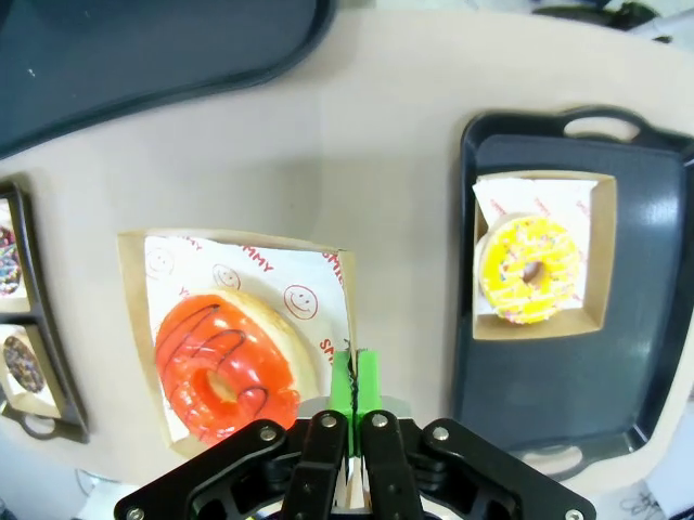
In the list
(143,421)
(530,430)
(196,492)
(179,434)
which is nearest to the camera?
(196,492)

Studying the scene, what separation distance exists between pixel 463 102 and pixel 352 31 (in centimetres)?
11.3

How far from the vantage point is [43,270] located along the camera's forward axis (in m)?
0.39

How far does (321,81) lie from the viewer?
311 millimetres

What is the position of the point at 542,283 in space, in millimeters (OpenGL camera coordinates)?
(164, -12, -311)

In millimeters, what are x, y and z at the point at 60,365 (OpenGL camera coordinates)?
(-385, -128, -407)

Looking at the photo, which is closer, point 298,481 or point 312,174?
point 298,481

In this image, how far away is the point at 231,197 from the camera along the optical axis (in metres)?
0.35

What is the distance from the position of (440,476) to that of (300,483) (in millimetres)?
38

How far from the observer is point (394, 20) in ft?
0.95

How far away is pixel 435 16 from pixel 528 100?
0.360 feet

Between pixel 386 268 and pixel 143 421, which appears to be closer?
pixel 386 268

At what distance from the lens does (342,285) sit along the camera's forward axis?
0.494 ft

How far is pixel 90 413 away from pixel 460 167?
0.57 meters

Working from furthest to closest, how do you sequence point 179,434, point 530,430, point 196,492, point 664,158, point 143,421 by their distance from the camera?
point 143,421 > point 530,430 > point 664,158 > point 179,434 > point 196,492

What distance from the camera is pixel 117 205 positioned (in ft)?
1.17

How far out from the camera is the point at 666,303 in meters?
0.34

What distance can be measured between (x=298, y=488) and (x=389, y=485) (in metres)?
0.02

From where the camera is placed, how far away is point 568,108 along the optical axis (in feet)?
0.98

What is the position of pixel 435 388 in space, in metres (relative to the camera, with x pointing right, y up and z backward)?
(0.086, -0.123, -0.387)

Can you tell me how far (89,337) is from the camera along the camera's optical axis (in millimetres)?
413

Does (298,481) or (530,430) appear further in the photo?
(530,430)

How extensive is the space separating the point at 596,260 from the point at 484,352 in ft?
0.47
